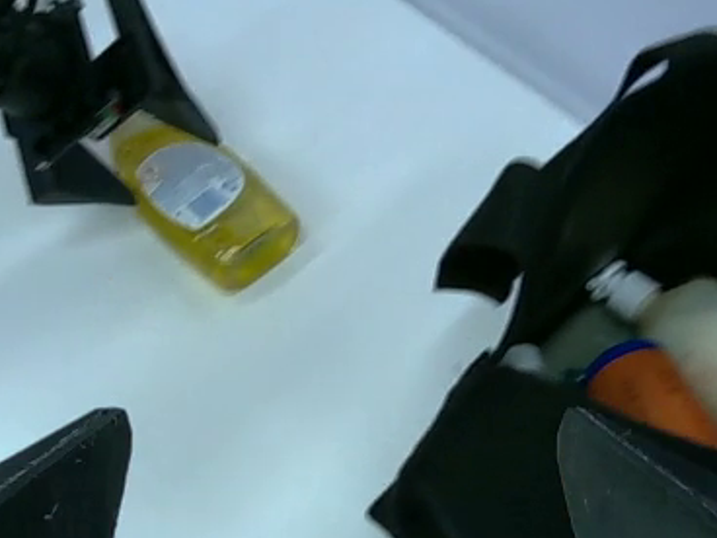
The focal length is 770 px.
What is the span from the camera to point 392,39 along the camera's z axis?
76.1 cm

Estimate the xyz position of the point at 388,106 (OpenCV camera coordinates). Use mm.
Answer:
(28, -148, 714)

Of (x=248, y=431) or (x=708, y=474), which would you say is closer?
(x=708, y=474)

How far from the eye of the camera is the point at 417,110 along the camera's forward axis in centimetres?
71.4

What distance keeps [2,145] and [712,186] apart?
0.555 m

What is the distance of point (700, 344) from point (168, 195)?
0.388 metres

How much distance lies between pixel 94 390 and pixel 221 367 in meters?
0.092

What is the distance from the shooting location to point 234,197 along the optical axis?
58.6 cm

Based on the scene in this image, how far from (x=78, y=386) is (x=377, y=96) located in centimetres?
37.1

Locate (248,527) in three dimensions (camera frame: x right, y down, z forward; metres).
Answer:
(-0.074, 0.174, 0.500)

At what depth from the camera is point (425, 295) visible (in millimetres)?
608

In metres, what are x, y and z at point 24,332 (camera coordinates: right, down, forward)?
(-0.250, 0.048, 0.565)

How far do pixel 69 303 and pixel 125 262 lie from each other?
0.054m

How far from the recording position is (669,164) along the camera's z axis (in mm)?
389

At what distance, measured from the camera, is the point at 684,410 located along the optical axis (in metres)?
0.408

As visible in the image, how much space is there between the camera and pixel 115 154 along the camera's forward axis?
0.616 metres

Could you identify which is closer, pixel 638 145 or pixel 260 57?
pixel 638 145

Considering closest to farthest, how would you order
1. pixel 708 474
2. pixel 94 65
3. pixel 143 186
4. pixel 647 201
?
pixel 708 474
pixel 647 201
pixel 94 65
pixel 143 186

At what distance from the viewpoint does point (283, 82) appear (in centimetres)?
72.0

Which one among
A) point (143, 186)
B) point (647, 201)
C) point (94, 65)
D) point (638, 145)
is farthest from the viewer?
point (143, 186)

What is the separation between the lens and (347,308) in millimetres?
596

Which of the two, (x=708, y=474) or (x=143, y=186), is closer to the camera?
(x=708, y=474)

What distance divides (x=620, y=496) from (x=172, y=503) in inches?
17.34
